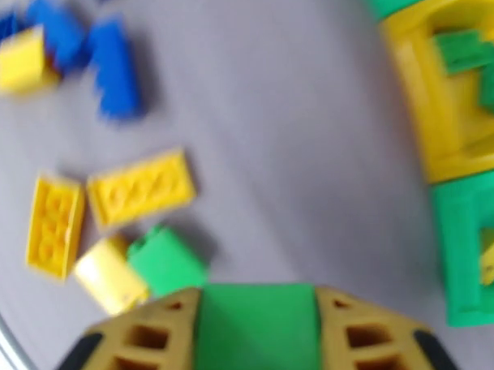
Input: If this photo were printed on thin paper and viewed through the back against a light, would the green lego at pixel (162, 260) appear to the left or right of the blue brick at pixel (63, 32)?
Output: Left
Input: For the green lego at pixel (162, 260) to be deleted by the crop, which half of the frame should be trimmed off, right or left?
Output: Left
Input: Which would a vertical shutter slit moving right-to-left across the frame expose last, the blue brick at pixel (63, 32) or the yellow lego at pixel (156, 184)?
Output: The blue brick
